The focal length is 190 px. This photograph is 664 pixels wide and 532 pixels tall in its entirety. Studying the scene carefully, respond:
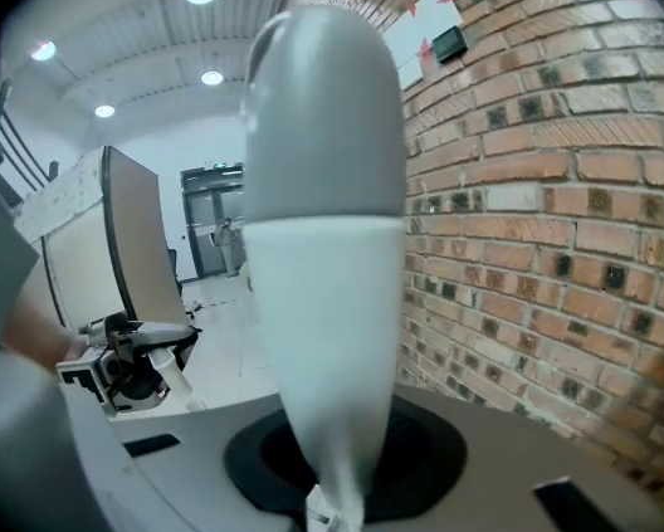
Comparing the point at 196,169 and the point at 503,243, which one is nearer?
the point at 503,243

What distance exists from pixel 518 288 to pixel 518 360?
0.170 metres

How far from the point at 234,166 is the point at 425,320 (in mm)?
6494

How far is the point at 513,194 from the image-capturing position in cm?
27.4

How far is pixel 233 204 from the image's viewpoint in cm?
533.7

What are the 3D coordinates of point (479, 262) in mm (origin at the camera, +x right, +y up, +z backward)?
(343, 16, -371)

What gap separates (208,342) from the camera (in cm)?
168.0

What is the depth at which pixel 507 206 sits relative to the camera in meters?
0.291

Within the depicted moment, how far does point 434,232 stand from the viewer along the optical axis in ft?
1.600

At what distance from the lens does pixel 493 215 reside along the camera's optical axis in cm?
32.3

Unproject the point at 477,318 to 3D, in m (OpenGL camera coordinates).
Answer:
(0.364, -0.127, -0.387)

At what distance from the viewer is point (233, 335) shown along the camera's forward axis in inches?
71.02

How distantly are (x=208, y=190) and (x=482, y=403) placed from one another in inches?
262.92

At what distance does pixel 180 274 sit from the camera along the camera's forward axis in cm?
475.8

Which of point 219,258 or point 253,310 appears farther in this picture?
point 219,258

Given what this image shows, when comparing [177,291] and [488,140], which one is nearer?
[488,140]

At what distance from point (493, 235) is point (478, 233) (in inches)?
1.47
